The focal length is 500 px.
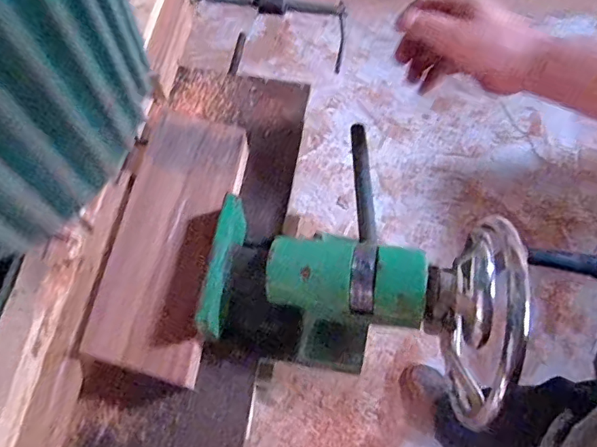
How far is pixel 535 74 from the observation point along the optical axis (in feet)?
1.42

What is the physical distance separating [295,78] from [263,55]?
13.2 cm

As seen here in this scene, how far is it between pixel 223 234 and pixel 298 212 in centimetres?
100.5

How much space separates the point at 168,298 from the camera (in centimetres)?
46.0

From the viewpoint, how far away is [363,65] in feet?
5.35

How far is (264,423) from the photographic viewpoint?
1250mm

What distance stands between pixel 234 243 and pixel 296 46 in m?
1.34

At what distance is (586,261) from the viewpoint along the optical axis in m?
0.49

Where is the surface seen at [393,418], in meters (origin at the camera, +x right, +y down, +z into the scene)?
(0.237, 0.489, 1.253)

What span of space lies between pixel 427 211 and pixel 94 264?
44.80 inches

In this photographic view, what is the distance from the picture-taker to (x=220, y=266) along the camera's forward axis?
44.7 cm

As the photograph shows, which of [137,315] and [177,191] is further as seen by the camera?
[177,191]

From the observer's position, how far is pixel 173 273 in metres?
0.47

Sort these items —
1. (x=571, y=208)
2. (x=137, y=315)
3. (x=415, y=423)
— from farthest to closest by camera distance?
(x=571, y=208) → (x=415, y=423) → (x=137, y=315)

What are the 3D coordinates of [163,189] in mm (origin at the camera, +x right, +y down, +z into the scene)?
(-137, -35, 509)

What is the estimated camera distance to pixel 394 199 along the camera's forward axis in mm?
1470

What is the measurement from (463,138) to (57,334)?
1.35m

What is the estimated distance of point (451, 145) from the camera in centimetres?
153.3

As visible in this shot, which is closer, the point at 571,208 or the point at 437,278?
the point at 437,278

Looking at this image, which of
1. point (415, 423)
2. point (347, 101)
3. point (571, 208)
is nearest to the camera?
point (415, 423)

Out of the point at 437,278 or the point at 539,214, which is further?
the point at 539,214

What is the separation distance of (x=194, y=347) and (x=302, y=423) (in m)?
0.90

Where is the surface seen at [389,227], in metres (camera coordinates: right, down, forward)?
(0.260, 0.010, 1.438)
